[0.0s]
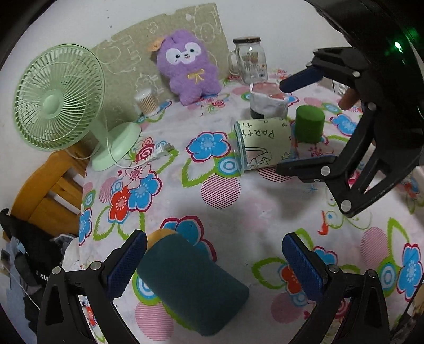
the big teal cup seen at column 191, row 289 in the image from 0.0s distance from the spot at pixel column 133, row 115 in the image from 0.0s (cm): 49.4
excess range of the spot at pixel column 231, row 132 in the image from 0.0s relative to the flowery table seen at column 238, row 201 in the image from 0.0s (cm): 7.7
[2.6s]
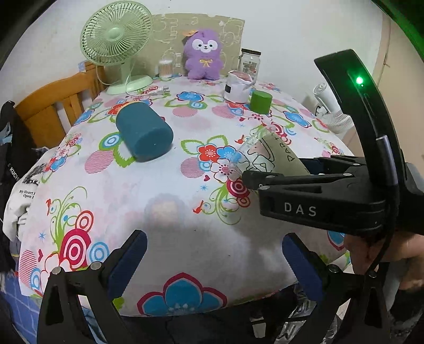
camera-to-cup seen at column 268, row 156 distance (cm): 15.1
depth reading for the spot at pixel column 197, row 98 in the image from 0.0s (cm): 38.0
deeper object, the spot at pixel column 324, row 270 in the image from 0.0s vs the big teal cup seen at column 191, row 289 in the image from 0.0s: big teal cup seen at column 191, row 289 in the image from 0.0s
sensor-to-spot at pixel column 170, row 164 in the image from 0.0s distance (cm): 27.4
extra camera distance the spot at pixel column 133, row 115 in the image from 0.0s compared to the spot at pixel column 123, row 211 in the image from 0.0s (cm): 18.5
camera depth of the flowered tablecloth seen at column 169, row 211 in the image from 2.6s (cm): 17.1
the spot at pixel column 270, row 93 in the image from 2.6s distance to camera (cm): 48.5
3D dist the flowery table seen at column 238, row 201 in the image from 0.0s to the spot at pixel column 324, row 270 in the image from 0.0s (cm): 14.7
